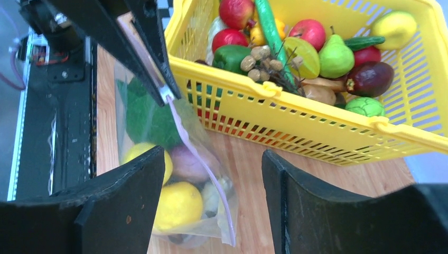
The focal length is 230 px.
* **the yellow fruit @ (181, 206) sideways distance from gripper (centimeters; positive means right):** -4.1
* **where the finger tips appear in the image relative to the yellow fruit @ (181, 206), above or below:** above
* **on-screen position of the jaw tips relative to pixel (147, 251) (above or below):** above
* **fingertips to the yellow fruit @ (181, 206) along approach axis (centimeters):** 1.4
